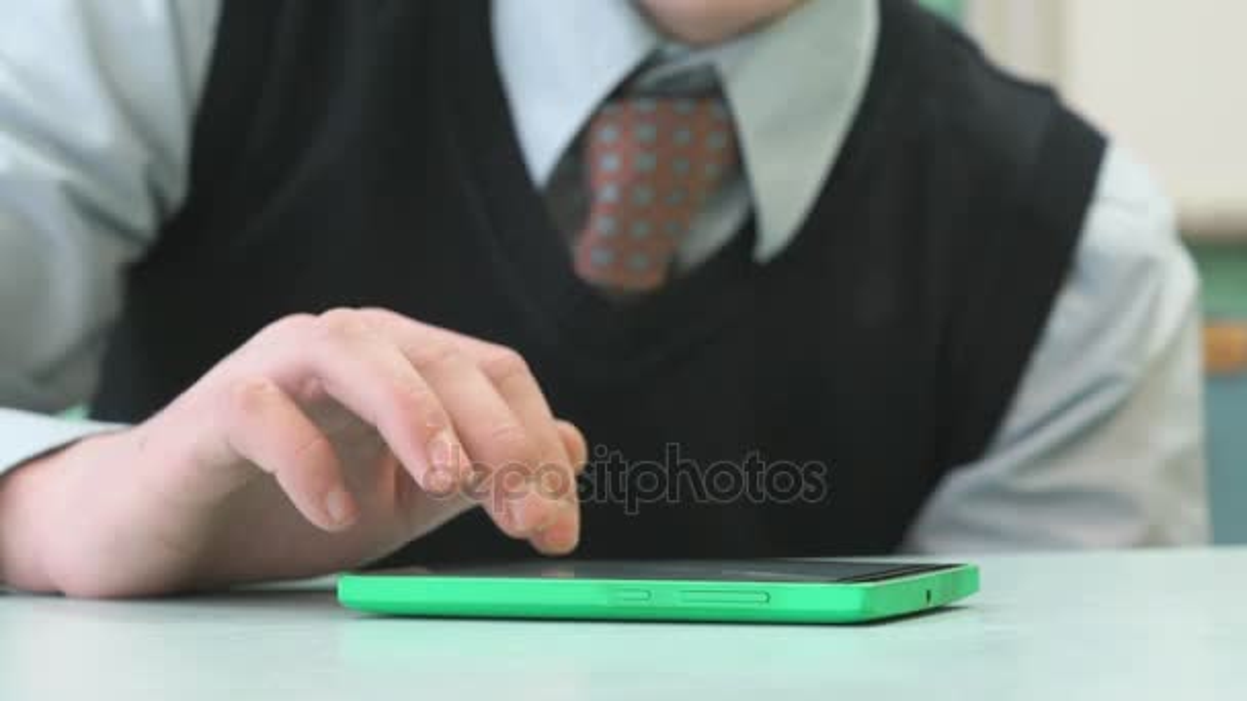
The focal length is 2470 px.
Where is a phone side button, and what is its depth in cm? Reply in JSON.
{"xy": [725, 597], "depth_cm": 59.2}
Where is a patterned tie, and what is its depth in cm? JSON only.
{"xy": [649, 185], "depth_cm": 91.8}
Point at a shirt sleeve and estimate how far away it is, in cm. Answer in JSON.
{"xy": [1098, 402], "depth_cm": 100.1}
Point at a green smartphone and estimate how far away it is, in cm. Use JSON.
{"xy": [665, 591], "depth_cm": 59.7}
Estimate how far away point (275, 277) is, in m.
0.956
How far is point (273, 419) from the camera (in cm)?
61.9
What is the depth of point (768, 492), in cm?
102.7
